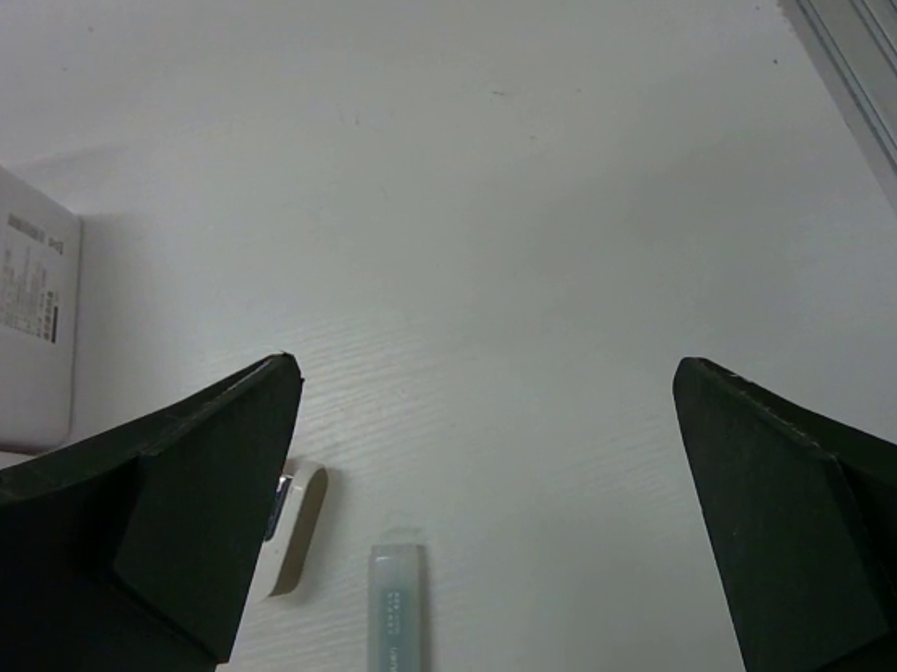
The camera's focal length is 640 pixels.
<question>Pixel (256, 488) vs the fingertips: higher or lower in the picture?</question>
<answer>lower</answer>
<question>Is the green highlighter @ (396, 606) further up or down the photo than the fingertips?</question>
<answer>down</answer>
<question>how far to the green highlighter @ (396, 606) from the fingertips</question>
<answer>~0.188m</answer>
